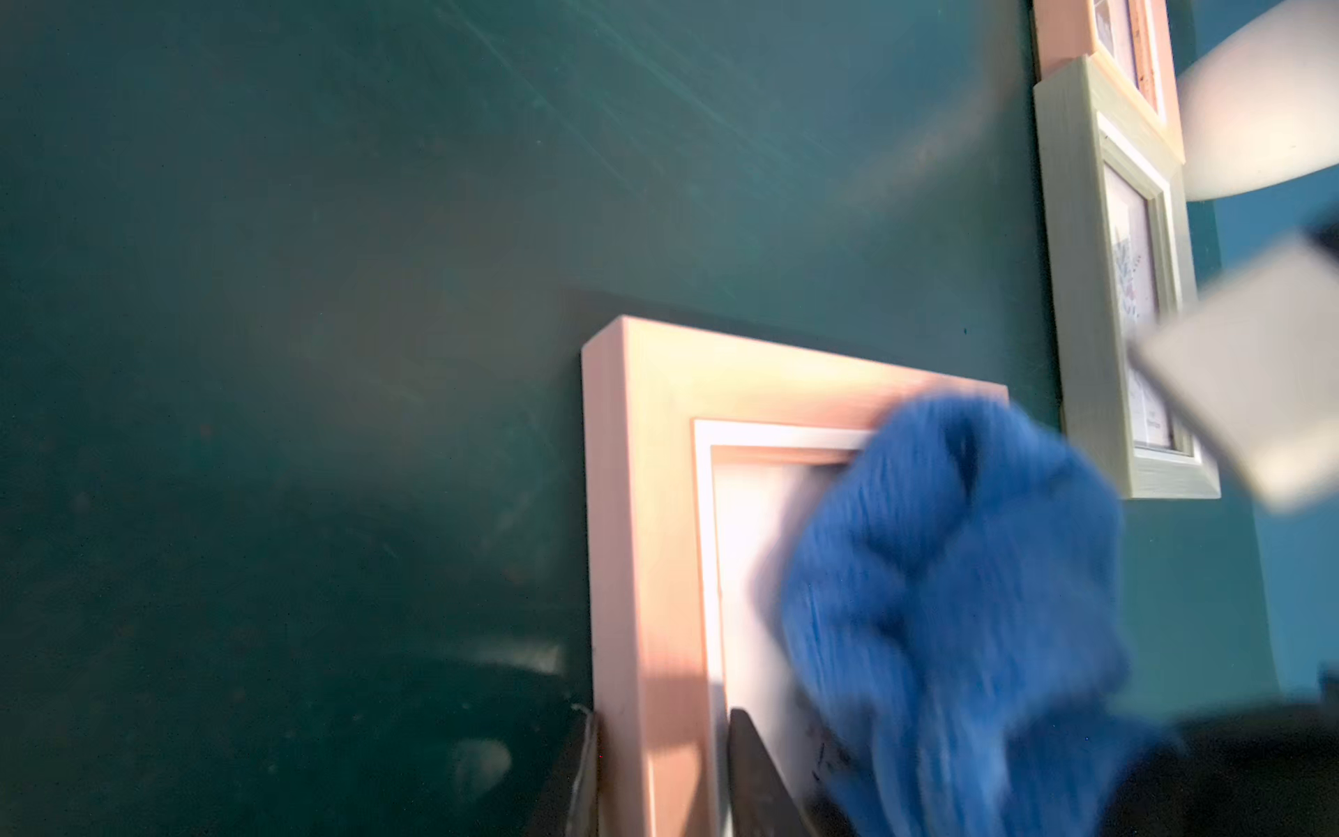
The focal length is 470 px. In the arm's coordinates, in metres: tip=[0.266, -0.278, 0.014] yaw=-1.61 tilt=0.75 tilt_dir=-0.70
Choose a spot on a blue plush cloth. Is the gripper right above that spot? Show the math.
Blue plush cloth: at (955, 646)
Spot straight below the gripper: (664, 699)
Error right in the picture ≈ 0.048 m
Error up in the picture ≈ 0.011 m
Picture right, in the arm's axes = (cos(yaw), sin(yaw)) = (cos(-1.61), sin(-1.61)) = (-0.039, -0.999)
Picture up, in the arm's axes = (-sin(yaw), cos(yaw)) = (0.999, -0.039)
Move = error right · picture right + error up · picture up = 0.048 · (-0.039, -0.999) + 0.011 · (0.999, -0.039) = (0.009, -0.048) m
Goal = tip + move = (0.266, -0.278) + (0.009, -0.048) = (0.275, -0.326) m
Distance to move = √(0.009² + (-0.048)²) = 0.049 m
Lined up (within 0.02 m)? 0.049 ≥ 0.02, so no
